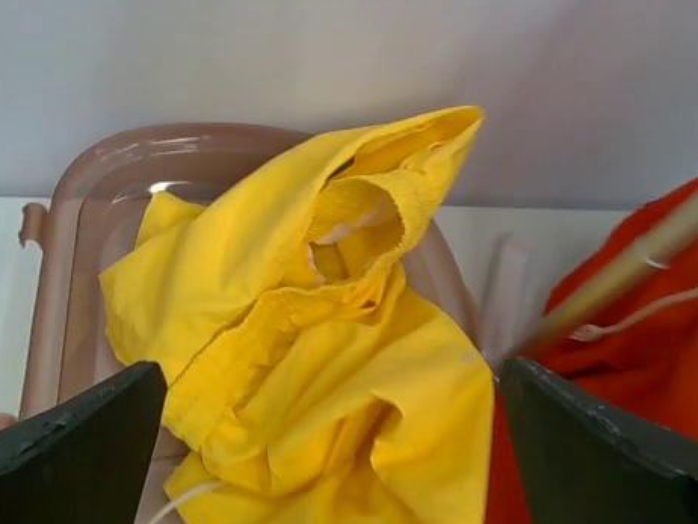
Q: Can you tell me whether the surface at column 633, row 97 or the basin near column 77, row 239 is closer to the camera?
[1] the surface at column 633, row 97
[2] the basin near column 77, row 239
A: [2]
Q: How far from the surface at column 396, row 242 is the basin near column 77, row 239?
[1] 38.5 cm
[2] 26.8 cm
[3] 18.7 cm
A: [2]
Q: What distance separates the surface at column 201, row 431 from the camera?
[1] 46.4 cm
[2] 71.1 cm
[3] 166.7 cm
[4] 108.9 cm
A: [1]
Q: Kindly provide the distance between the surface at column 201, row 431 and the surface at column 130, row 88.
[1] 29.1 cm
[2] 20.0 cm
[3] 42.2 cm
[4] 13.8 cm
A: [1]
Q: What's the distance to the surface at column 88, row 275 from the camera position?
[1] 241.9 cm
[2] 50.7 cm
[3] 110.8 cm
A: [2]
